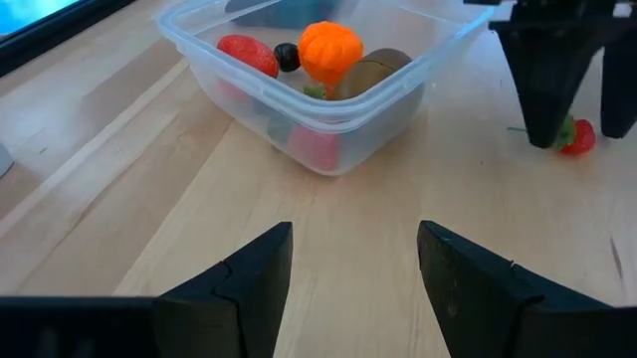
The distance between the lens and the surface at (147, 233) is 7.1 inches.
The distance between the lens and the surface at (544, 337) is 1.9 inches.
Between the surface at (358, 237) and the surface at (255, 306), the nearer to the camera turns out to be the surface at (255, 306).
